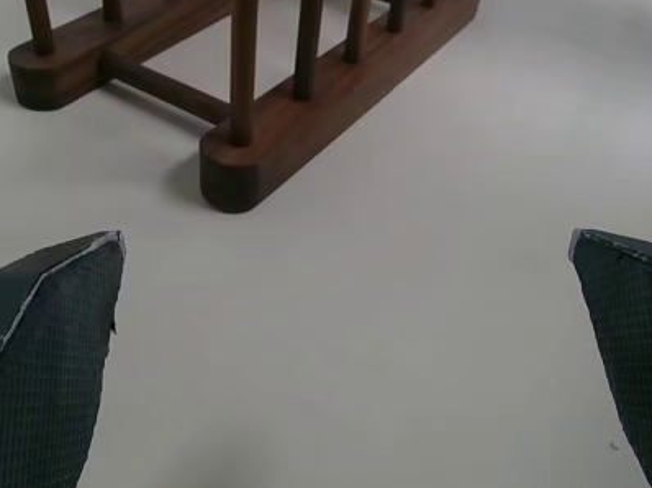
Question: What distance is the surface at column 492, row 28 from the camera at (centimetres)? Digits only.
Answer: 34

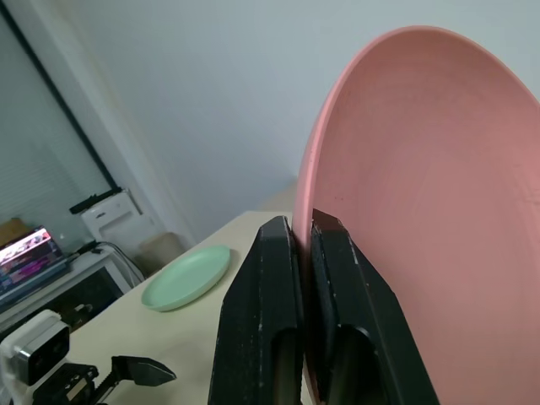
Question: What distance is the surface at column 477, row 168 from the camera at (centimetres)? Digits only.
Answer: 17

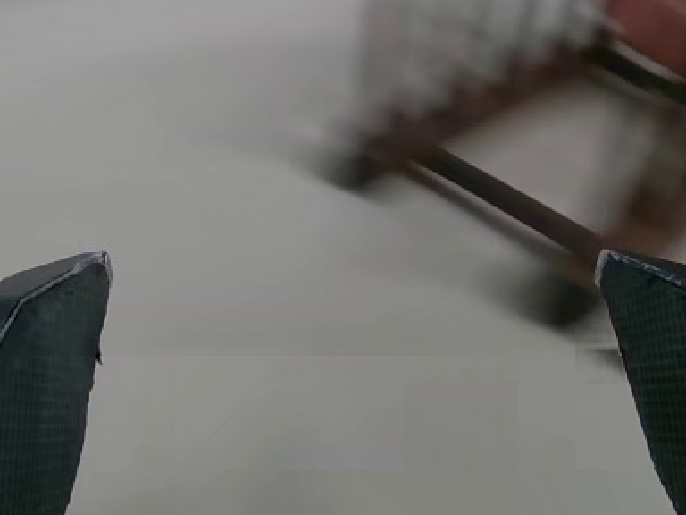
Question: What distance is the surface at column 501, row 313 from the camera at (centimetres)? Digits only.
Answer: 25

